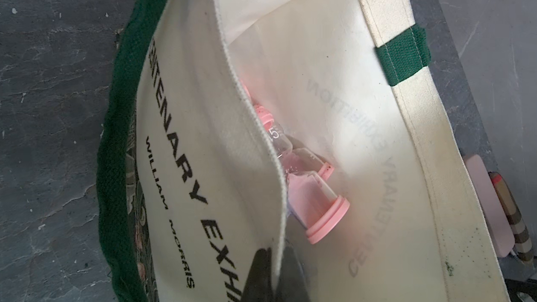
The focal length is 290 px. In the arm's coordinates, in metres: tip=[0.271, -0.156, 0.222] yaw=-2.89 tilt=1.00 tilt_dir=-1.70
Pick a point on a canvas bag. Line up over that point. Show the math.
Canvas bag: at (355, 126)
Where the gripper would land: (159, 255)
Offset right in the picture ≈ 0.128 m
Offset up in the picture ≈ 0.098 m
Picture right, in the arm's axes = (cos(yaw), sin(yaw)) = (cos(-2.89), sin(-2.89)) = (-0.969, -0.249)
Picture up, in the arm's axes = (-sin(yaw), cos(yaw)) = (0.249, -0.969)
Move = offset right · picture right + offset up · picture up = 0.128 · (-0.969, -0.249) + 0.098 · (0.249, -0.969) = (-0.100, -0.127) m
Target = tip + move = (0.271, -0.156) + (-0.100, -0.127) = (0.171, -0.283) m
Length of the move = √((-0.100)² + (-0.127)²) = 0.162 m
Lined up before moving (within 0.02 m)? 0.162 ≥ 0.02, so no
